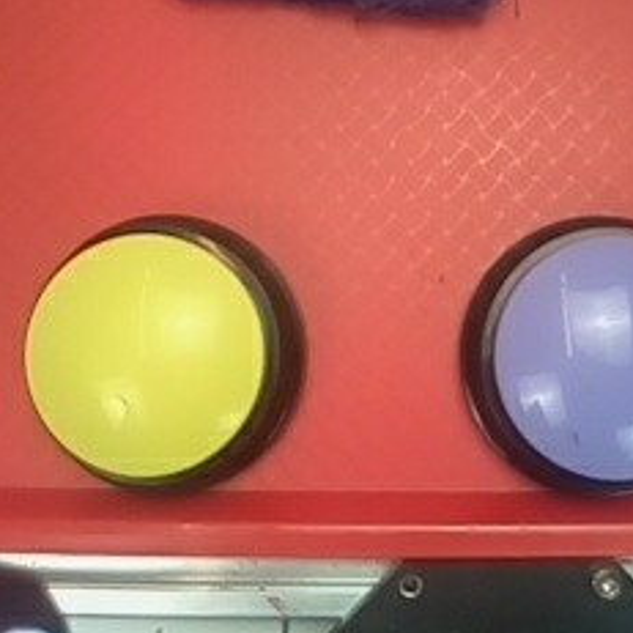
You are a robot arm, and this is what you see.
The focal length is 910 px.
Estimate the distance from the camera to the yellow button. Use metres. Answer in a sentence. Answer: The yellow button appears at a camera distance of 0.249 meters.
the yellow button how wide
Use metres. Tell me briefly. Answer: Width-wise, the yellow button comes in at 0.068 meters.
